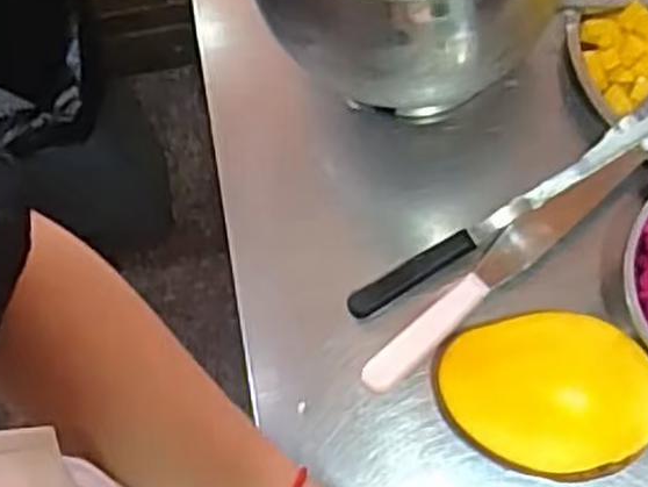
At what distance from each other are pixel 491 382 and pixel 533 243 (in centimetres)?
12.4

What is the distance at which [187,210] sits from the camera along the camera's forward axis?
149.7 cm

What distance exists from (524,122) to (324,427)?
0.278 m

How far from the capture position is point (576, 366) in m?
0.558

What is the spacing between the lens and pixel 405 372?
62.8 cm

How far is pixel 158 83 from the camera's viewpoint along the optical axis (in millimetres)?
1527

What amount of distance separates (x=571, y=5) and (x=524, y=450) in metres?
0.344

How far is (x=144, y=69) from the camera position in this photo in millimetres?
1517

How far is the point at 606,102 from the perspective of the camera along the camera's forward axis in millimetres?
659

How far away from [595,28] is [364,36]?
0.750ft

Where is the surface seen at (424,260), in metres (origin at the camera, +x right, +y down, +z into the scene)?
(0.074, 0.014, 0.646)

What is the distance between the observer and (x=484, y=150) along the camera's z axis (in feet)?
2.276

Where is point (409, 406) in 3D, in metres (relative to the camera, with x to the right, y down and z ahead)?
(0.062, 0.116, 0.624)

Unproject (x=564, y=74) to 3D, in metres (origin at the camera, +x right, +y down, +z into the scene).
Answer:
(0.187, -0.128, 0.691)

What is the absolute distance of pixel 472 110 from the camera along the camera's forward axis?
2.331 ft

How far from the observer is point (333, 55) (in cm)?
58.4
